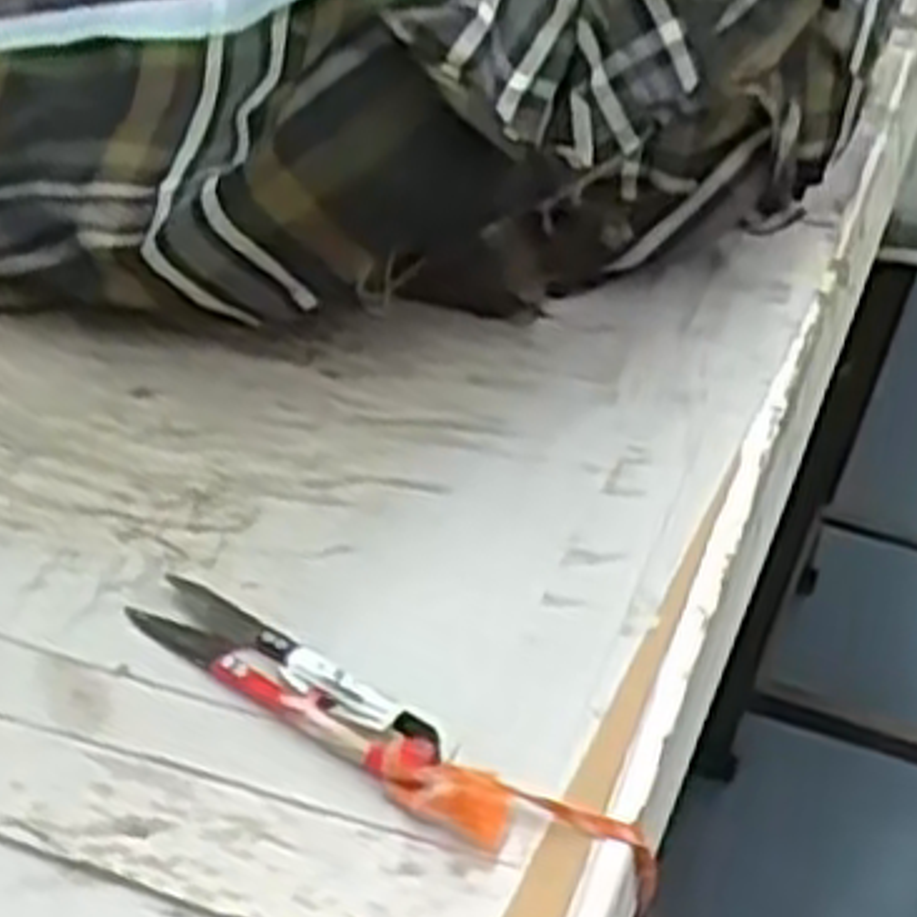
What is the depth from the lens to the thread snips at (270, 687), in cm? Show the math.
Edge pixels: (128, 608), (422, 790)
Actual span across the view ~ 9.3 cm
Apparent span = sqrt((422 - 128)**2 + (790 - 608)**2) = 346 px
Focal length ~ 1640 px
Depth = focal length * actual span / apparent span = 1640 * 9.3 / 346 = 44.1 cm
